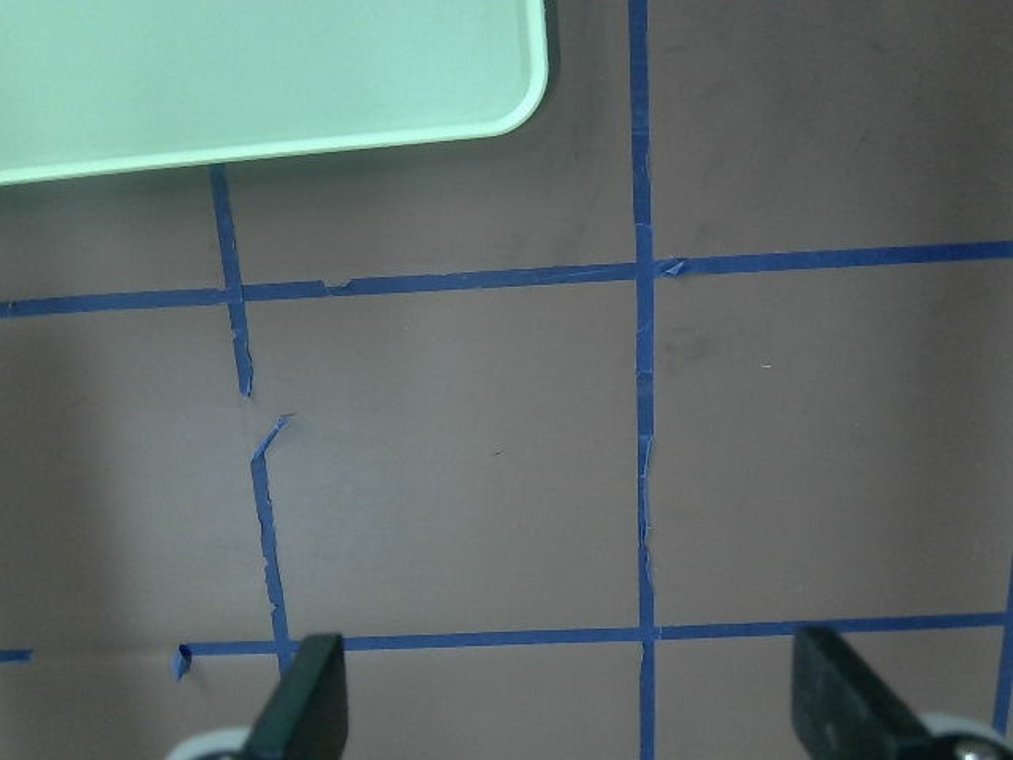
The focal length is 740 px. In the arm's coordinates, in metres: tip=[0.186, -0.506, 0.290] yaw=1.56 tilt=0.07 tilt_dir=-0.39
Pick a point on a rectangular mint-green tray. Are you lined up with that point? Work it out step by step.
Rectangular mint-green tray: at (114, 86)
Spot straight below the gripper: (545, 397)
Error right in the picture ≈ -0.237 m
Error up in the picture ≈ 0.184 m
Picture right, in the arm's axes = (cos(yaw), sin(yaw)) = (cos(1.56), sin(1.56)) = (0.011, 1.000)
Picture up, in the arm's axes = (-sin(yaw), cos(yaw)) = (-1.000, 0.011)
Move = error right × picture right + error up × picture up = -0.237 × (0.011, 1.000) + 0.184 × (-1.000, 0.011) = (-0.187, -0.235) m
Target = tip + move = (0.186, -0.506) + (-0.187, -0.235) = (-0.001, -0.741) m
Distance to move = √((-0.187)² + (-0.235)²) = 0.300 m
Lined up (within 0.02 m)? 0.300 ≥ 0.02, so no
